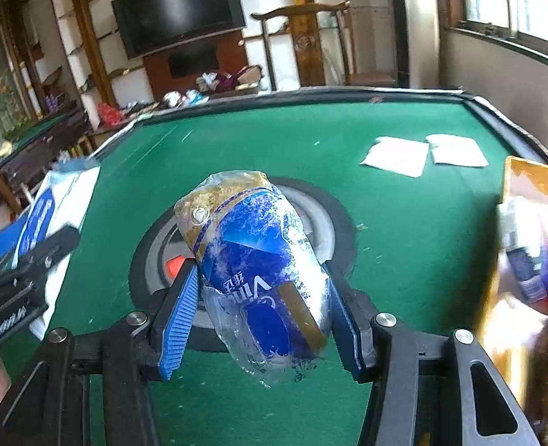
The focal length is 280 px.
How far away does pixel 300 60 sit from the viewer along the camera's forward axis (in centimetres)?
115.7

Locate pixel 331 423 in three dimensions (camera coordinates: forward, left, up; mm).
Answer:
(140, -38, -126)

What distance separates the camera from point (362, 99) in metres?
0.53

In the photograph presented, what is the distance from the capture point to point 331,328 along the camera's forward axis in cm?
9.9

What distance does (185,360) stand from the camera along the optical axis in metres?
0.19

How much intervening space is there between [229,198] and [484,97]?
184.8 cm

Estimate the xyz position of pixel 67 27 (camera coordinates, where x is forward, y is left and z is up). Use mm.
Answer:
(1909, 2323, 2170)

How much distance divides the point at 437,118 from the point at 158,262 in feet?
1.64

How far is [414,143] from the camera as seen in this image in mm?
364

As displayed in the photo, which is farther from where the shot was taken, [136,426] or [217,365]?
[217,365]

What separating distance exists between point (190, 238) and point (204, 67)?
8.706 ft

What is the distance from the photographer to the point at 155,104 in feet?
8.20

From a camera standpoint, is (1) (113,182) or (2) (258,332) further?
(1) (113,182)

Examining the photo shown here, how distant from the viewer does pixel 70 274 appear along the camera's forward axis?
0.896 ft

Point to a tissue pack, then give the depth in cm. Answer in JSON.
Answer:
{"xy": [259, 266], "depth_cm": 10.2}

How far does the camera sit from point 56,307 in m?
0.23

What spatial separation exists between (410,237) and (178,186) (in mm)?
309

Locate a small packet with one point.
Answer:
(527, 266)

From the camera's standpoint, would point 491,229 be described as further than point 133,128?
No
